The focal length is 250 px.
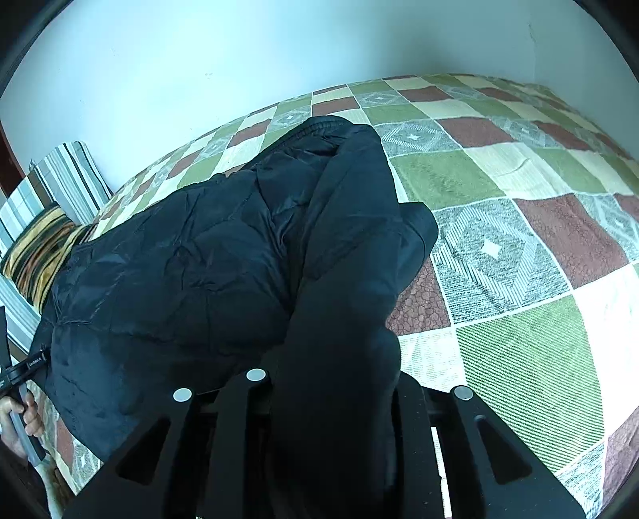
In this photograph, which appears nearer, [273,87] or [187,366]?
[187,366]

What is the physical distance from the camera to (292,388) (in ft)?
0.23

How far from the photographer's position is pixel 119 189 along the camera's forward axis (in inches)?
30.48

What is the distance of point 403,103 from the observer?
367 mm

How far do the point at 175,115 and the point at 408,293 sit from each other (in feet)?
3.07

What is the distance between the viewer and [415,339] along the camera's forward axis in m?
0.13

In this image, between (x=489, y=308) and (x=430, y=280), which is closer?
(x=489, y=308)

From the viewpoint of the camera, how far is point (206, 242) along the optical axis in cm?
16.0

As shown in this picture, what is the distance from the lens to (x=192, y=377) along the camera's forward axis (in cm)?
11.7

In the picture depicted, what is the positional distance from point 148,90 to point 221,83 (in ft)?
1.04

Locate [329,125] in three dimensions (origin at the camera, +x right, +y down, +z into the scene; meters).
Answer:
(0.006, -0.123, 0.190)

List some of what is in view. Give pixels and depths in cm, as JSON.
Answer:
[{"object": "bedspread", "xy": [519, 239], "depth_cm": 14.3}]

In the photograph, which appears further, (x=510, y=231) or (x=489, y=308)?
(x=510, y=231)

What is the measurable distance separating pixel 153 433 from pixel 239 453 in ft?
0.09

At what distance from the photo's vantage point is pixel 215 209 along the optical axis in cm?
18.0

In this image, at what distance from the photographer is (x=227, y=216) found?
17.3 centimetres

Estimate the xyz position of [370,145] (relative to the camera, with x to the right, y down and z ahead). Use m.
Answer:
(0.038, -0.096, 0.175)

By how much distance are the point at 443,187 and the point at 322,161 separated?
0.389ft
